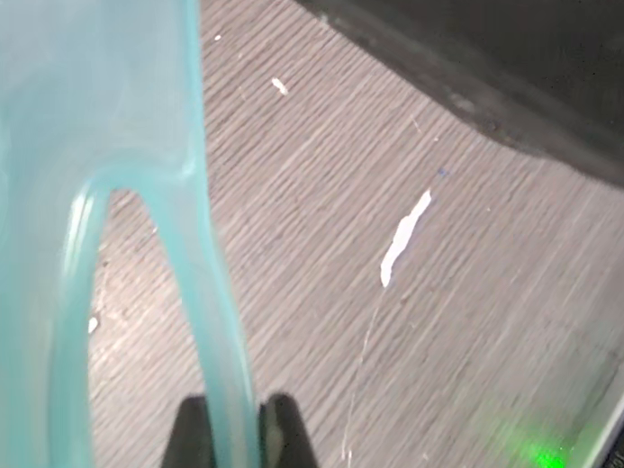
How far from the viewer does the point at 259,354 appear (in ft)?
0.61

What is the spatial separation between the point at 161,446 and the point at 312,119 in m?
0.09

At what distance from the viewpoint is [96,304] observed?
0.15 m

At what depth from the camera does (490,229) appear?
247 mm

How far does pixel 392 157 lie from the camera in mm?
206

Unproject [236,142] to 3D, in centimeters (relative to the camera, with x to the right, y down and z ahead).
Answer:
(-2.1, -2.4, 16.5)

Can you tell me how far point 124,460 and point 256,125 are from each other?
8.8 cm

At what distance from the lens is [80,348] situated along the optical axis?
14.5 centimetres

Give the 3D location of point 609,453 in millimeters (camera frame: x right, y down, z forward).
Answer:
(133, 89, 332)

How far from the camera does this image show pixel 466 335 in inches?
9.83

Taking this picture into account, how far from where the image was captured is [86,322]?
0.472 ft

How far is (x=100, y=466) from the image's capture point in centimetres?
16.0

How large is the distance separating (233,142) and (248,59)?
0.02m

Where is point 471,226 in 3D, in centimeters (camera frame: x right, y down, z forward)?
(5.7, -0.5, 23.9)

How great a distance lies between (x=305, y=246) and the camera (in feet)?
0.62
